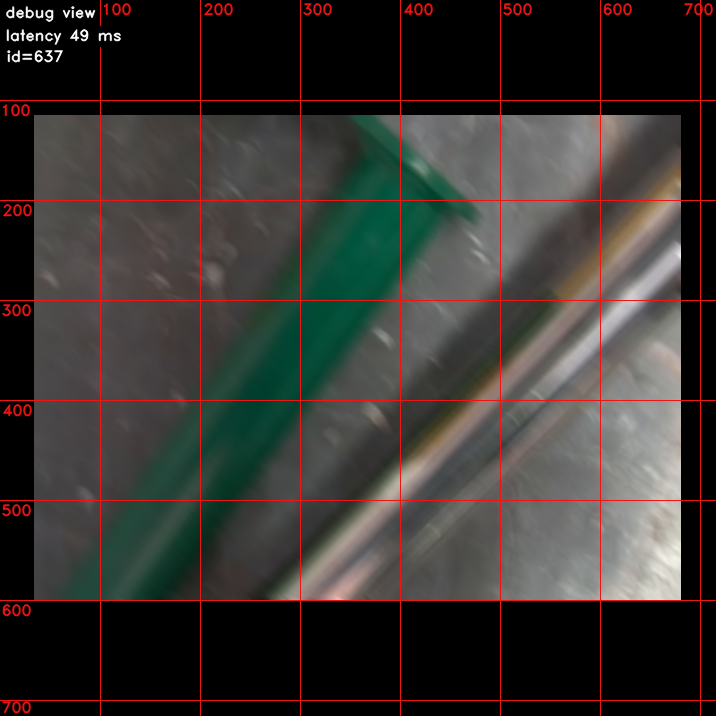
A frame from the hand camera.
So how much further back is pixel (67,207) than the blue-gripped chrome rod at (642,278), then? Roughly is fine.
Something like 7 centimeters.
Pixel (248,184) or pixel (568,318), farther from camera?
The more distant is pixel (248,184).
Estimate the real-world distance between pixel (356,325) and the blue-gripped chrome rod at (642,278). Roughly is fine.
It comes to 6 centimeters.
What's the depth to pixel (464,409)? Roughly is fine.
About 12 centimeters.
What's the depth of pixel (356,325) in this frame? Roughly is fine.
Close to 13 centimeters.
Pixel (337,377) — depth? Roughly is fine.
The camera is 15 centimeters from pixel (337,377).
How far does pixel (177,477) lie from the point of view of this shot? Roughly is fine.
Pixel (177,477) sits about 14 centimeters away.
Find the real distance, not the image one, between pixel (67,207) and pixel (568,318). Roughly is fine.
Estimated: 14 centimeters.
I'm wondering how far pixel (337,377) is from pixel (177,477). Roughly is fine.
~4 centimeters
